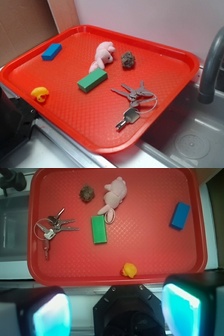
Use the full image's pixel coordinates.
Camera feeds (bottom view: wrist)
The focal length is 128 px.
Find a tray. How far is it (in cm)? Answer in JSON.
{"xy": [116, 275], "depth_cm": 29.4}
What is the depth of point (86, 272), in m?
0.294
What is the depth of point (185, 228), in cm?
30.7
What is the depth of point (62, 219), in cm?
30.3
